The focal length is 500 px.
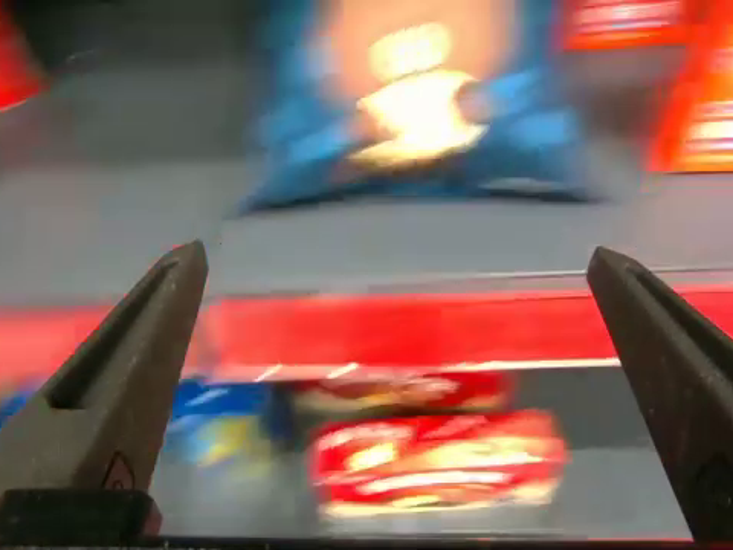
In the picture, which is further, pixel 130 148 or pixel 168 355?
pixel 130 148

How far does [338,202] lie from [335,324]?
8.1cm

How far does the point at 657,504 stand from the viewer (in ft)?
1.703

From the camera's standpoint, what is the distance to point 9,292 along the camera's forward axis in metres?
0.270

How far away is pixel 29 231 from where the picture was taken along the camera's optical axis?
0.305 meters

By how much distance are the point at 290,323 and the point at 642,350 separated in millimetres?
181

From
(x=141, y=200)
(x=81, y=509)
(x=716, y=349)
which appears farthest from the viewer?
(x=141, y=200)

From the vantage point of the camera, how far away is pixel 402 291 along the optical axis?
0.251 m

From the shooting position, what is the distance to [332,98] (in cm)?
26.7

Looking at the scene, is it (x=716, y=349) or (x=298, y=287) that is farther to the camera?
(x=298, y=287)

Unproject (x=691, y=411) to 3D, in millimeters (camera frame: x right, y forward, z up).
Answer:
(55, 85, -23)

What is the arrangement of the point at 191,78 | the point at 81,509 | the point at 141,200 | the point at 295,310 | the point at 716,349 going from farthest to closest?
the point at 191,78, the point at 141,200, the point at 295,310, the point at 716,349, the point at 81,509

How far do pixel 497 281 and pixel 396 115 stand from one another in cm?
10.3

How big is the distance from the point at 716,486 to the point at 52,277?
30.4 cm

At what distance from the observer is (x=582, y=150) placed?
1.033 ft

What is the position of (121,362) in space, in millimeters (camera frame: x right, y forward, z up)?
(-41, 84, -15)

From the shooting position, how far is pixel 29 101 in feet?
1.373

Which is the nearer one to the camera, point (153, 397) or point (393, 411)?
point (153, 397)

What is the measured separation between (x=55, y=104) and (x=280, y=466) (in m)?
0.426

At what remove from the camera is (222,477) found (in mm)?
573

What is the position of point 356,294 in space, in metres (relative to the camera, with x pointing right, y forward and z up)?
(-0.005, 0.252, -0.009)

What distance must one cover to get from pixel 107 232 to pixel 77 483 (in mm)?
264

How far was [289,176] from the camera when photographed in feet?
0.924
